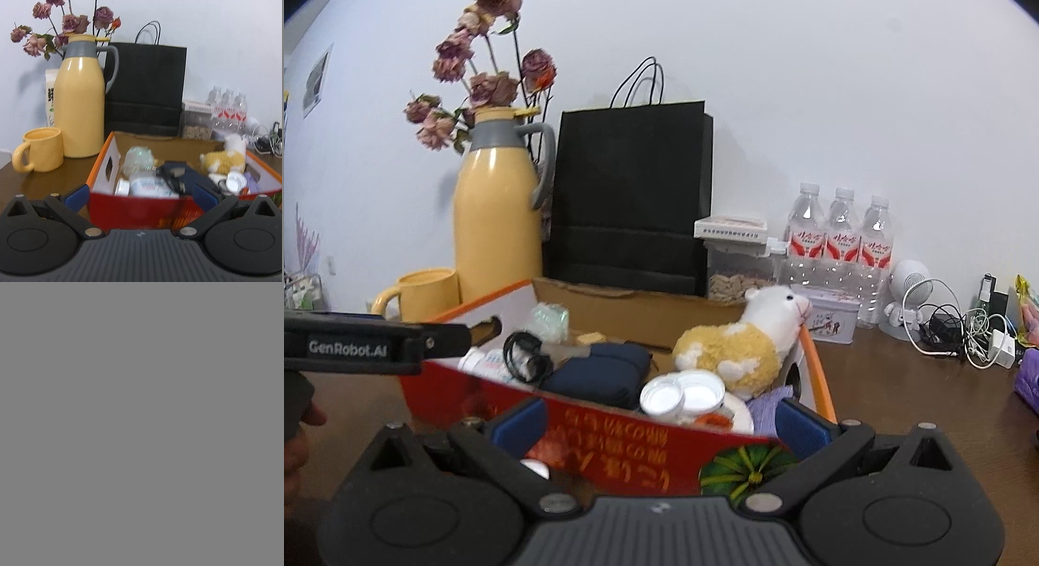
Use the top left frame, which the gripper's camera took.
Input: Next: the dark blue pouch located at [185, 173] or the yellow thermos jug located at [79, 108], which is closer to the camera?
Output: the dark blue pouch
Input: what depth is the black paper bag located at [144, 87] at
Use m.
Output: Looks like 0.486 m.
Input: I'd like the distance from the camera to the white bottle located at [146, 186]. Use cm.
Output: 22.9 cm from the camera.
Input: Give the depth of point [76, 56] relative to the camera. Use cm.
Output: Looks like 33.0 cm.
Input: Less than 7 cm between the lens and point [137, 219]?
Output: no
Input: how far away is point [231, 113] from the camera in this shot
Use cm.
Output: Depth: 56.8 cm.
